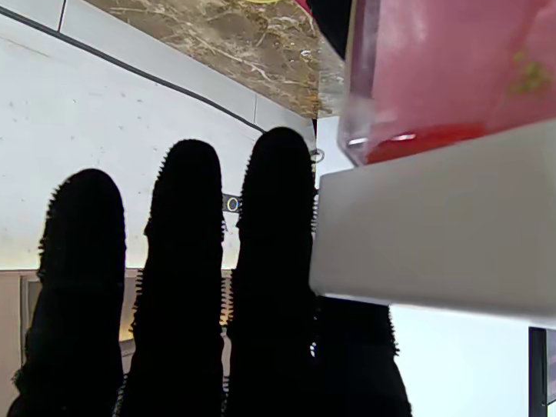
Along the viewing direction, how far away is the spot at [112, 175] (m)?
~0.661 meters
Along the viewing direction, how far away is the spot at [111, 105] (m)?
~0.655 meters
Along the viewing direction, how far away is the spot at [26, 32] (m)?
~0.545 meters
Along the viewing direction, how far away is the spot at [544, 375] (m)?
~0.697 meters
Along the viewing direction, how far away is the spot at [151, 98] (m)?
~0.718 meters
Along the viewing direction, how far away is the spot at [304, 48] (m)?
~0.642 meters
